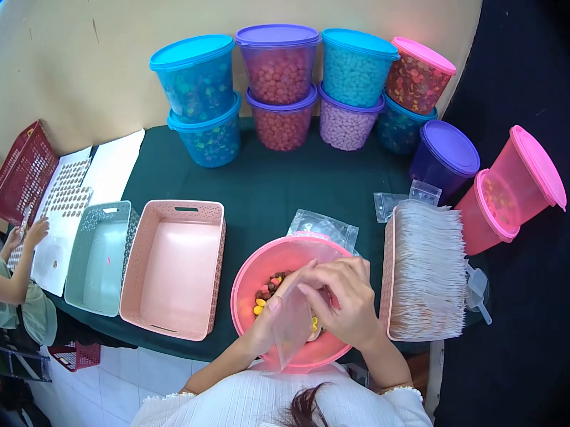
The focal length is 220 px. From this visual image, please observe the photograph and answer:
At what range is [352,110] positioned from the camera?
53.4cm

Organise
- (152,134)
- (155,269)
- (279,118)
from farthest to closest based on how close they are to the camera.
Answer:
(152,134), (279,118), (155,269)

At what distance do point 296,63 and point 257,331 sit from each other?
0.541 m

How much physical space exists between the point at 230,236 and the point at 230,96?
362mm

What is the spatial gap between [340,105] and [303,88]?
0.114 meters

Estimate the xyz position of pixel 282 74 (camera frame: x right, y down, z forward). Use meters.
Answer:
(0.001, -0.325, 0.439)

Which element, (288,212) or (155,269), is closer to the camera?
(155,269)

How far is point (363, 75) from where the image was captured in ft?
1.438

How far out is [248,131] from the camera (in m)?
0.762

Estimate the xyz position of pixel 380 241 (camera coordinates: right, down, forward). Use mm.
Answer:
(252, 74, 534)

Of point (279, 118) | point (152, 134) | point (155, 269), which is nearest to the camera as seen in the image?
point (155, 269)

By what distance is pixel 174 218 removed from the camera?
1.808 feet

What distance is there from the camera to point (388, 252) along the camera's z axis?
0.490 m

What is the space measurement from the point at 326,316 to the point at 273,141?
1.800 ft

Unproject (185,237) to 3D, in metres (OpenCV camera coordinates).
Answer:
(-0.250, 0.061, 0.508)

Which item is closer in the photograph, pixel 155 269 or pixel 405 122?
pixel 155 269

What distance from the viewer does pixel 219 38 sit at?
381 mm

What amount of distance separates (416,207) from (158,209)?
65.9 centimetres

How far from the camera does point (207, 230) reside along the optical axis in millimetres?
536

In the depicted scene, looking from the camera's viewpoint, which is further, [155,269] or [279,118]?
[279,118]

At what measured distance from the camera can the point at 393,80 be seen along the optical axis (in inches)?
19.75

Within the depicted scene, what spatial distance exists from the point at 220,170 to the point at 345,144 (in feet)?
1.331

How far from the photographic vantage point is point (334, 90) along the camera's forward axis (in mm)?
520
